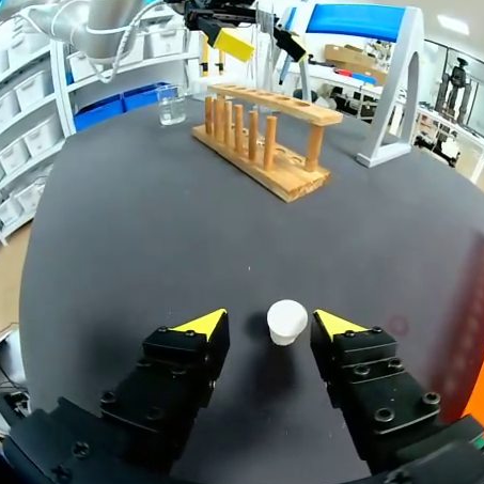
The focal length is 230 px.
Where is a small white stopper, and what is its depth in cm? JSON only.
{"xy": [287, 322], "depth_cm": 11.1}
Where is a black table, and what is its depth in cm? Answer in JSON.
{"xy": [138, 227], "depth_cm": 19.2}
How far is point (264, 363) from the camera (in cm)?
11.7
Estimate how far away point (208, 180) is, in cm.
25.1
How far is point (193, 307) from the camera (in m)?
0.141
